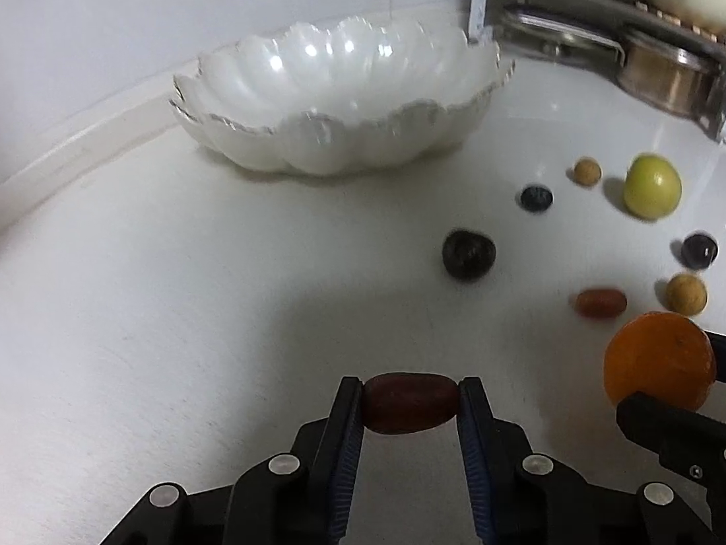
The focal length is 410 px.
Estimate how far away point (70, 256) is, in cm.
23.2
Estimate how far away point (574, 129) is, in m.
0.360
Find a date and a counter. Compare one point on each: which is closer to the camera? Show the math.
Date: pixel (410, 403), depth ≈ 11.3 cm
Counter: pixel (151, 366), depth ≈ 17.9 cm
Comparison: 11.3 < 17.9
Answer: date
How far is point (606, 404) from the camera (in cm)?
17.3
